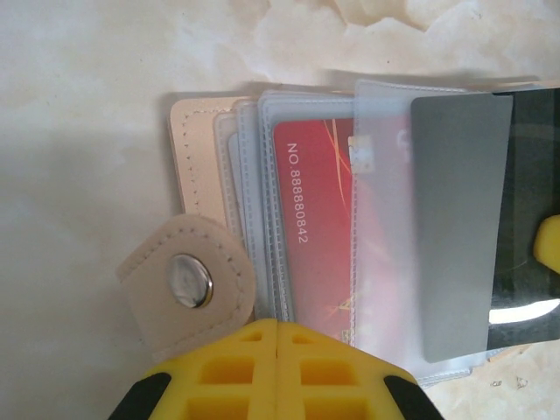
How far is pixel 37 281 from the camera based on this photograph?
78 mm

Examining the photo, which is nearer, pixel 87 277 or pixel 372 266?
pixel 87 277

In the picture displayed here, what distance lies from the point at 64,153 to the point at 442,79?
0.13 metres

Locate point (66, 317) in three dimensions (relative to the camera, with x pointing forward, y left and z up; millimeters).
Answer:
(80, 49, -25)

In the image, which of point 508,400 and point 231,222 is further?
point 508,400

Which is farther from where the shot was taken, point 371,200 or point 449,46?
point 449,46

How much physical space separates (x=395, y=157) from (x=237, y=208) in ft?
0.17

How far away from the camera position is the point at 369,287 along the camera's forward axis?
0.340 feet

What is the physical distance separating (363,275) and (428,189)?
34mm

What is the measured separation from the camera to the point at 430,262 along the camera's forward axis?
4.35 inches

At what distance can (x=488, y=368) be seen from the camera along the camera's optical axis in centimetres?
13.6

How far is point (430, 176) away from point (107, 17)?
10.0cm

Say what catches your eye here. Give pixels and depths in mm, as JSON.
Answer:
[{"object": "grey credit card", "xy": [459, 220], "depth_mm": 111}, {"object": "red card", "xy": [315, 220], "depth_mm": 96}]

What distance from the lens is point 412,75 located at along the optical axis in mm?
122

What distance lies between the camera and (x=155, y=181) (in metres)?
0.09

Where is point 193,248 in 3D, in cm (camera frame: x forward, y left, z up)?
(7.6, 1.8, -0.8)

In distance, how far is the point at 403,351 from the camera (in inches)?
4.39

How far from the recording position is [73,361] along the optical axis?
0.265 feet
